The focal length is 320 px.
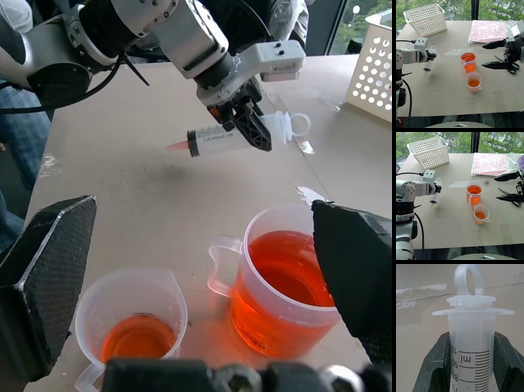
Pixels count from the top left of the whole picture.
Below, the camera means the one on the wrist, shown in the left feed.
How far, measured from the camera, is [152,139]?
0.478 metres

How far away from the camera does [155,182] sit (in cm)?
41.6

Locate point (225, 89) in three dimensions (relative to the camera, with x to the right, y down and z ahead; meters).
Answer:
(0.031, -0.117, 0.357)

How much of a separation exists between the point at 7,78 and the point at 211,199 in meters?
0.259

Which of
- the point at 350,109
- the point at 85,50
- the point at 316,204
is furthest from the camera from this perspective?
the point at 350,109

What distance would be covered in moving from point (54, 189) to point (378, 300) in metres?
0.394

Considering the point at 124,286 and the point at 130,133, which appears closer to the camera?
the point at 124,286

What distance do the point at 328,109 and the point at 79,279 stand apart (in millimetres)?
567

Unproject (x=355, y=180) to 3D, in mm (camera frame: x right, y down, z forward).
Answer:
(209, -20, 438)

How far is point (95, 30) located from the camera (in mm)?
311

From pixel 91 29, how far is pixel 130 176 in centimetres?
17.9

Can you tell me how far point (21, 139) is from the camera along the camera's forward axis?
85.5 centimetres

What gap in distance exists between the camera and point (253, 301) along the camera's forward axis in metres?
0.245

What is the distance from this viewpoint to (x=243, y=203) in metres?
0.397

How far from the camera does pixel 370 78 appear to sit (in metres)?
0.530

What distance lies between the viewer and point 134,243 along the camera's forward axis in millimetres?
349

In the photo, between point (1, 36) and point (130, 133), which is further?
point (130, 133)

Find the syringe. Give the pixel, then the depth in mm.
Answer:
(229, 137), 402 mm
